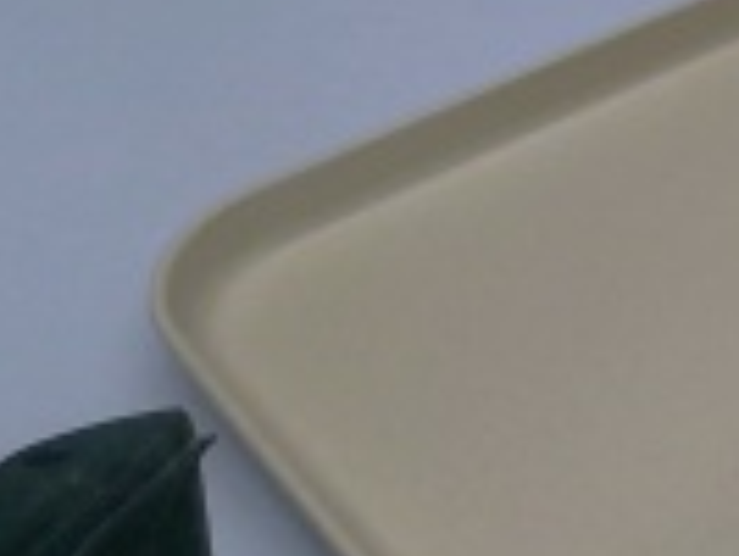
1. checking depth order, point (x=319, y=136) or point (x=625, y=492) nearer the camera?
point (x=625, y=492)
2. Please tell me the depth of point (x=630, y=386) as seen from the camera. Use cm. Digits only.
21.3
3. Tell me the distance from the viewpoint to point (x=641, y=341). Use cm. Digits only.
22.1
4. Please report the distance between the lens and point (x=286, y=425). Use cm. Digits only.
22.4
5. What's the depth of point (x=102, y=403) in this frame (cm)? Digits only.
24.1
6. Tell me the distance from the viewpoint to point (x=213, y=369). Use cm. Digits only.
23.2
